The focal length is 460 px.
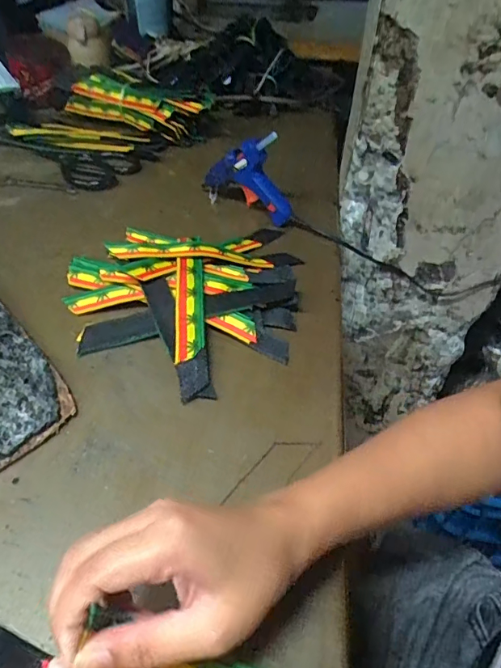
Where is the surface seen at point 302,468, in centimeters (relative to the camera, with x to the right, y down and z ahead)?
(4.0, 10.2, 35.2)

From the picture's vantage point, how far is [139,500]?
33.0 centimetres

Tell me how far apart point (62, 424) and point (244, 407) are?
148mm

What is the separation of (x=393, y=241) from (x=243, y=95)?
1.684 ft

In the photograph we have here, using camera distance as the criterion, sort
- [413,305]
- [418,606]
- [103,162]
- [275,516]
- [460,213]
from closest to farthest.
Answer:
1. [275,516]
2. [418,606]
3. [460,213]
4. [413,305]
5. [103,162]

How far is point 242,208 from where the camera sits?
0.631 meters

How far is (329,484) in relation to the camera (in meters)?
0.282

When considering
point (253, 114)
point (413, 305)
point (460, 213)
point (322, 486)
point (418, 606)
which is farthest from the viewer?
point (253, 114)

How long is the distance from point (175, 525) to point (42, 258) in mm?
437

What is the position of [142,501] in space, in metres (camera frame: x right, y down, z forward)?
(-0.077, 0.119, 0.330)

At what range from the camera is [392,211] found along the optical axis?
548mm

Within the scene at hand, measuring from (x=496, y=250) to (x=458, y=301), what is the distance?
8.4 cm

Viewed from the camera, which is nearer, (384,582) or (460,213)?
(384,582)

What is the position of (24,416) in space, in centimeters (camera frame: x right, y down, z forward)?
(-17.9, 6.5, 36.7)

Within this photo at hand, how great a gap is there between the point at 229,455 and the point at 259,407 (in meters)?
0.051

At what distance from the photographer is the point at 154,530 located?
0.697 ft

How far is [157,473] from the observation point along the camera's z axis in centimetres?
34.6

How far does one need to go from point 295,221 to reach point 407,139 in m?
0.161

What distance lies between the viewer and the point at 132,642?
204mm

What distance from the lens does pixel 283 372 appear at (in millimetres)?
422

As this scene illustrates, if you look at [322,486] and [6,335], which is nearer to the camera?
[322,486]

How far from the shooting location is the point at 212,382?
1.326 feet

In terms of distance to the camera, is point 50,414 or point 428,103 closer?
point 50,414
